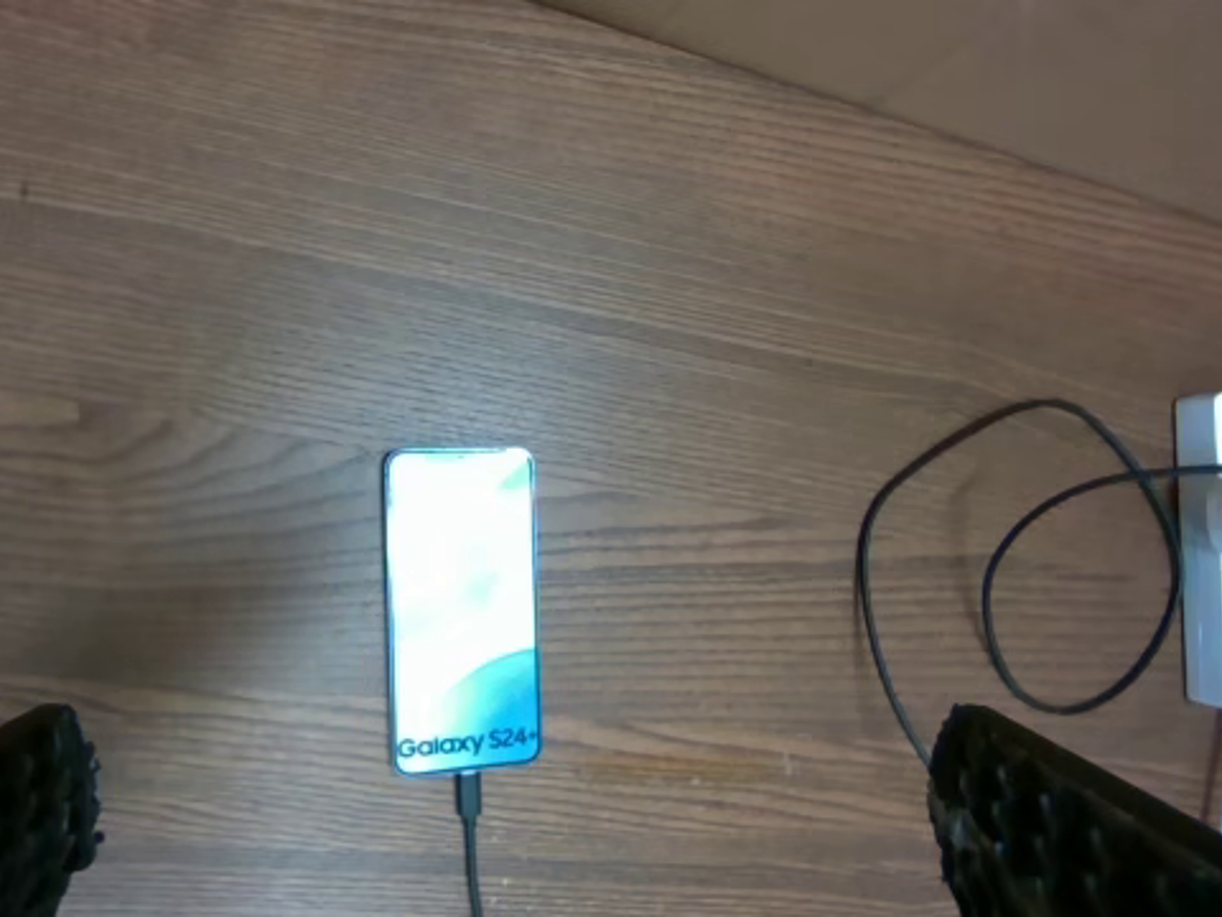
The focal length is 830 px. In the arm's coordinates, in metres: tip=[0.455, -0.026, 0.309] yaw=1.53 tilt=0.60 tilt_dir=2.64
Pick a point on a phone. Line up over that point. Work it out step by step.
Phone: pixel (462, 492)
Where the gripper would land: (292, 575)
Gap right in the image ≈ 0.080 m
Gap up in the image ≈ 0.041 m
Image right, in the arm's axes = (cos(yaw), sin(yaw)) = (cos(1.53), sin(1.53)) = (0.041, 0.999)
Image up, in the arm's axes = (-sin(yaw), cos(yaw)) = (-0.999, 0.041)
Move = gap right × image right + gap up × image up = 0.080 × (0.041, 0.999) + 0.041 × (-0.999, 0.041) = (-0.038, 0.082) m
Goal = tip + move = (0.455, -0.026) + (-0.038, 0.082) = (0.417, 0.056) m
Length of the move = √((-0.038)² + 0.082²) = 0.090 m
Already lined up (within 0.02 m)? 0.090 ≥ 0.02, so no
